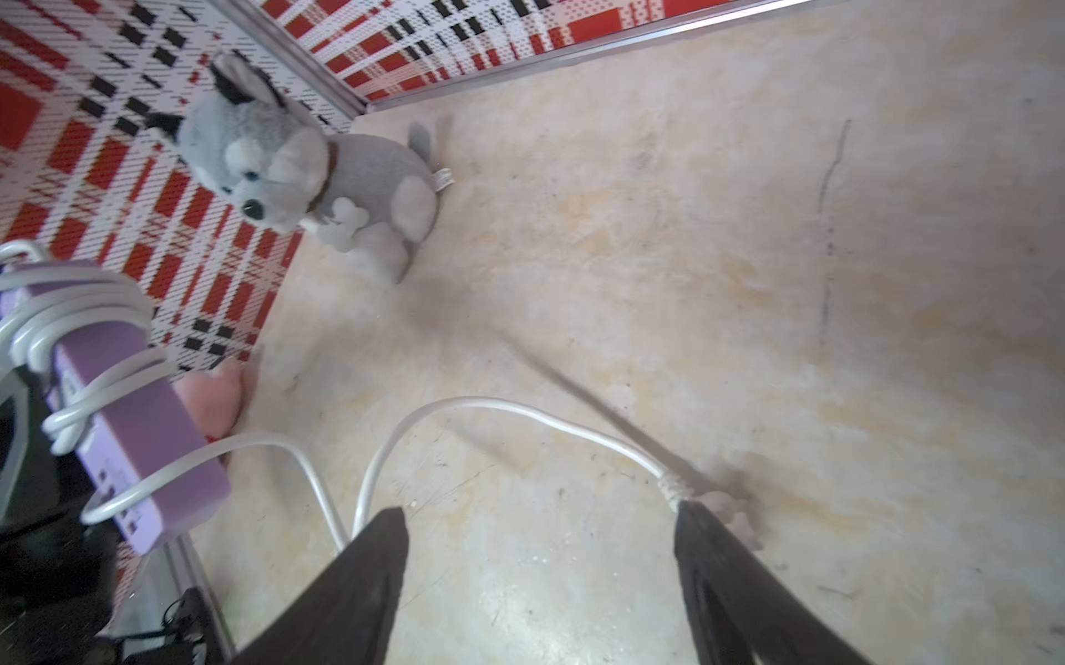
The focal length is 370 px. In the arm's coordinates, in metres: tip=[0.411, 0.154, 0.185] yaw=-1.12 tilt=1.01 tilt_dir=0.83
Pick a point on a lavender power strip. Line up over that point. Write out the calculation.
Lavender power strip: at (142, 433)
Spot straight below the gripper: (681, 529)
Gap right in the picture ~ -0.218 m
Gap up in the picture ~ 0.039 m
Picture right, in the arm's axes = (cos(yaw), sin(yaw)) = (cos(-1.12), sin(-1.12)) = (0.436, -0.900)
Picture up, in the arm's axes = (-sin(yaw), cos(yaw)) = (0.900, 0.436)
Move = gap right * picture right + gap up * picture up = -0.218 * (0.436, -0.900) + 0.039 * (0.900, 0.436) = (-0.060, 0.213) m
Target = tip + move = (0.411, 0.154) + (-0.060, 0.213) = (0.351, 0.367) m
Distance to move = sqrt((-0.060)**2 + 0.213**2) = 0.221 m
Already lined up (within 0.02 m)? 0.221 >= 0.02, so no
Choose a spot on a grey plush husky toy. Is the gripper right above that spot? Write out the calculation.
Grey plush husky toy: at (353, 188)
Spot straight below the gripper: (681, 529)
Gap right in the picture ~ -0.263 m
Gap up in the picture ~ 0.293 m
Picture right, in the arm's axes = (cos(yaw), sin(yaw)) = (cos(-1.12), sin(-1.12)) = (0.436, -0.900)
Picture up, in the arm's axes = (-sin(yaw), cos(yaw)) = (0.900, 0.436)
Move = gap right * picture right + gap up * picture up = -0.263 * (0.436, -0.900) + 0.293 * (0.900, 0.436) = (0.149, 0.364) m
Target = tip + move = (0.411, 0.154) + (0.149, 0.364) = (0.560, 0.518) m
Distance to move = sqrt(0.149**2 + 0.364**2) = 0.393 m
Lined up (within 0.02 m)? 0.393 >= 0.02, so no
